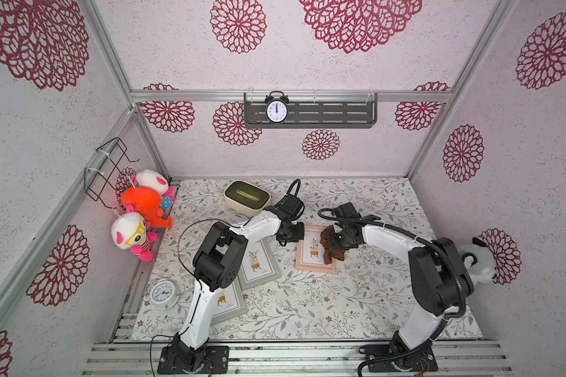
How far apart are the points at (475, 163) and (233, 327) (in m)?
0.982
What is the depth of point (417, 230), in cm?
105.2
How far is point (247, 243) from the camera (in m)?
0.578
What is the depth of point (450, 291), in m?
0.487
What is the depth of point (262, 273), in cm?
92.8
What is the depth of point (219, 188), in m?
1.205
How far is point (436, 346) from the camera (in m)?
0.788
